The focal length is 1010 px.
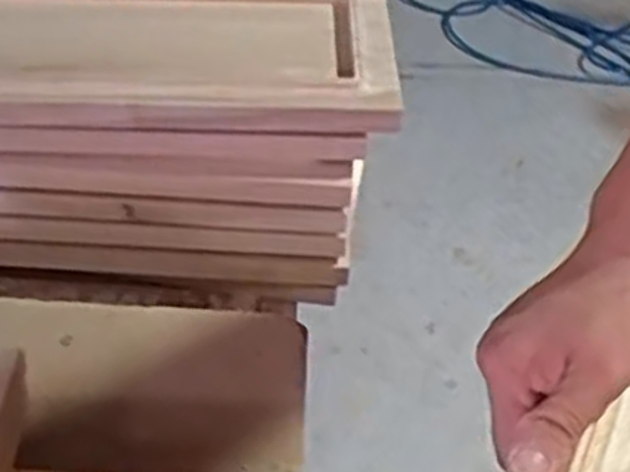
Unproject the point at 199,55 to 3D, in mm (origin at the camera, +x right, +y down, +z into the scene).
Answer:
(-78, -122, 688)

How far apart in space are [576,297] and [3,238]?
38.9cm

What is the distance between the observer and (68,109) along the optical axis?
2.064ft

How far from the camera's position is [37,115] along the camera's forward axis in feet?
2.049

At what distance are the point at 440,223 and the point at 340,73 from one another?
1504 mm

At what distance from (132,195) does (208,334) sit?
0.135 m

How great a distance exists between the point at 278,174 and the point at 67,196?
0.137 meters

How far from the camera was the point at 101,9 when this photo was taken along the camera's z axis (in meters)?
0.711

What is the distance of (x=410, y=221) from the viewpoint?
2.112m

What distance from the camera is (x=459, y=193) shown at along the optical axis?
2235mm

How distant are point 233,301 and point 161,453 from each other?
23.7cm

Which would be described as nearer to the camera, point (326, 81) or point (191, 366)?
point (191, 366)

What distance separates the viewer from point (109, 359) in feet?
1.765

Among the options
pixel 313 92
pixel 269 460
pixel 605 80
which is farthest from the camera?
pixel 605 80

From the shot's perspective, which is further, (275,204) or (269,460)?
(275,204)

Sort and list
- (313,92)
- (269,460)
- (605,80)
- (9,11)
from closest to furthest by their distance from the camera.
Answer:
(269,460)
(313,92)
(9,11)
(605,80)

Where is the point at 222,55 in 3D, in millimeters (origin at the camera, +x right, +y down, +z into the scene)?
(-63, -122, 688)

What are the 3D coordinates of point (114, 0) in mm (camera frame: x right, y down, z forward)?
(-145, -169, 731)

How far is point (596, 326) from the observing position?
459mm

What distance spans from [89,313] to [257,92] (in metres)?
0.185

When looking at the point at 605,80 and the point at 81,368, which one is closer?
the point at 81,368

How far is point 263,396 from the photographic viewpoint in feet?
1.724

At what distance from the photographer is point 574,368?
0.455 m
